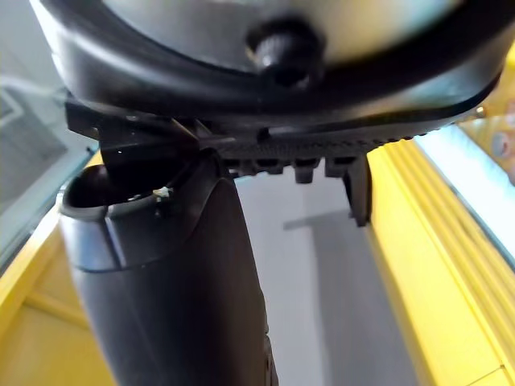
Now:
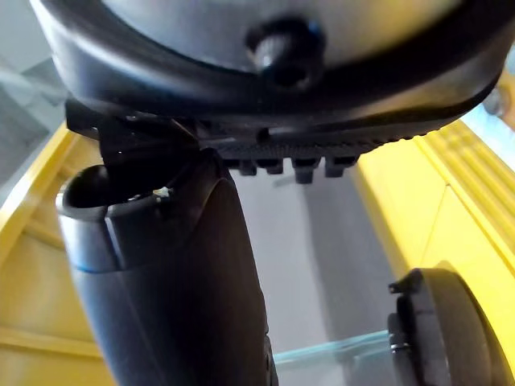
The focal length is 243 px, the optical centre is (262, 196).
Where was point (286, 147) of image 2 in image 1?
on the gripper
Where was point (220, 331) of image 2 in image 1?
on the gripper
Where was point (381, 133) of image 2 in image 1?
on the gripper
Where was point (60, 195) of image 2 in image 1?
on the gripper
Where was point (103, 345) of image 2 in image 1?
on the gripper
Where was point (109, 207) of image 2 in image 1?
on the gripper
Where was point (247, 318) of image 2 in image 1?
on the gripper
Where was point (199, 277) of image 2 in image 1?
on the gripper
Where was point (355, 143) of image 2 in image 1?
on the gripper
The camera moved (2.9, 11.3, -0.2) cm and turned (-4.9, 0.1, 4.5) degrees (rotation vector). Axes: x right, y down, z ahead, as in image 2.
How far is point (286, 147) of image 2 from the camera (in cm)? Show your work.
Match in image 1: it moves with the camera, so can't triangulate
Estimated depth ≈ 7.7 cm
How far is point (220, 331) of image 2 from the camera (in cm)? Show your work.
Match in image 1: it moves with the camera, so can't triangulate
Estimated depth ≈ 6.8 cm
